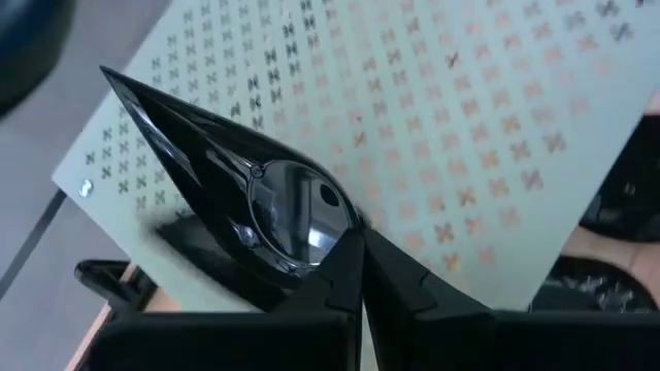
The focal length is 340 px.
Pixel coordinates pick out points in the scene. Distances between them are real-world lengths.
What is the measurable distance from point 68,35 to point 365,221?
256.1cm

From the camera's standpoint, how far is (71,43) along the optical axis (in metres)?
1.906

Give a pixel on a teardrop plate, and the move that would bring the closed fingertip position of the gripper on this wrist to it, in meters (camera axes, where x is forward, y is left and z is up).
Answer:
(242, 196), offset (0.017, 0.044, 0.016)

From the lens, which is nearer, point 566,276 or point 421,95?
point 421,95

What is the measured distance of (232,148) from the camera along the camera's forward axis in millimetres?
120

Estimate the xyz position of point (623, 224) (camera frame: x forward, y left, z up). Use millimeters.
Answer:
(207, -182, -22)

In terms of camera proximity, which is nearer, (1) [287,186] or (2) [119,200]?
(1) [287,186]

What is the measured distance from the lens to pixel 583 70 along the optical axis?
4.74 inches

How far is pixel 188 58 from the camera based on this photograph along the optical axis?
0.181 meters

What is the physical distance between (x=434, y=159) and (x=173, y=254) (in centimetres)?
12.3

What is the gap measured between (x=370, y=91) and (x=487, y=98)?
47 millimetres

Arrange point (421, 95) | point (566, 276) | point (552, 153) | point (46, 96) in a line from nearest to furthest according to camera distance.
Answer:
point (552, 153), point (421, 95), point (566, 276), point (46, 96)

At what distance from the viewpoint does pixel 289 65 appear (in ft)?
0.528

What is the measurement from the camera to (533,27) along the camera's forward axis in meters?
0.130

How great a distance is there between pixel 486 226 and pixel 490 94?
0.052 metres

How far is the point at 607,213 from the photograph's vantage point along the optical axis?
0.211 meters

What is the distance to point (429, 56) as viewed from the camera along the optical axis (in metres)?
0.141

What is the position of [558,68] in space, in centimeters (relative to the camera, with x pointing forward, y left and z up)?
(12.3, -8.4, 4.5)
